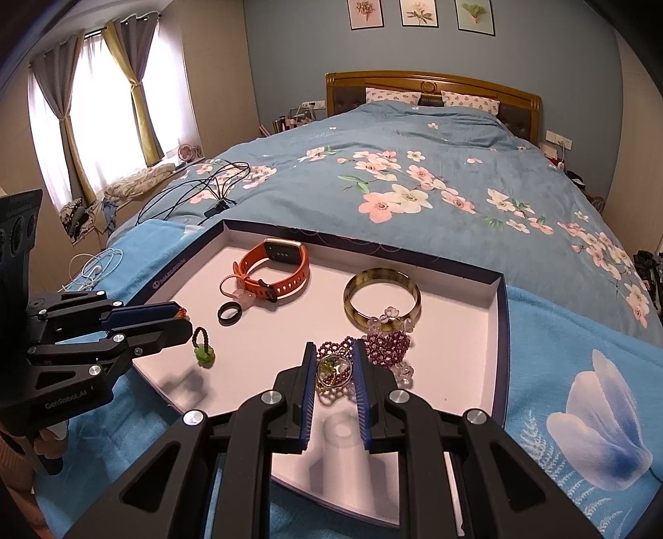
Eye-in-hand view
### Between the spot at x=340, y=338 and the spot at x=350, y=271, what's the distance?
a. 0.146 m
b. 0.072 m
b

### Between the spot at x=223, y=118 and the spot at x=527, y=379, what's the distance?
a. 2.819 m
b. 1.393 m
a

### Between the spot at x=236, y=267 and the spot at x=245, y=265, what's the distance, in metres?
0.010 m

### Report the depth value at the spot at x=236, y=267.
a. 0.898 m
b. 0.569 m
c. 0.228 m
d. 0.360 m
c

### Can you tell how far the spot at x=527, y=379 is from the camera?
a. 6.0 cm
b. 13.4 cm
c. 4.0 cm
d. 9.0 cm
b

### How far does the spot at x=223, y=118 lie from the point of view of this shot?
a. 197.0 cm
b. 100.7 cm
a

